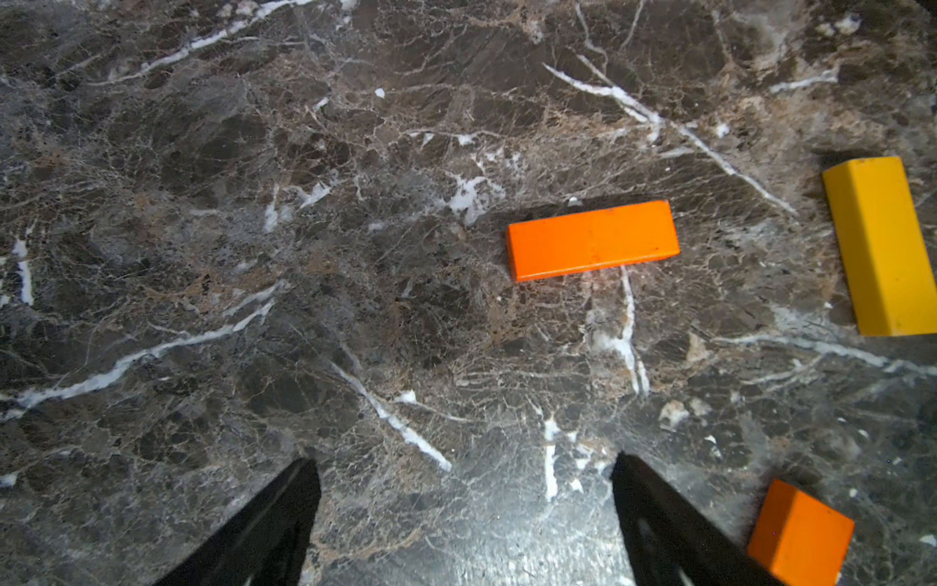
The estimated width of the orange block located at (577, 242) is 0.03 metres.
The range from the camera to the orange block located at (577, 242) is 0.18 metres.
The physical length of the orange block located at (577, 242) comes to roughly 0.09 metres.
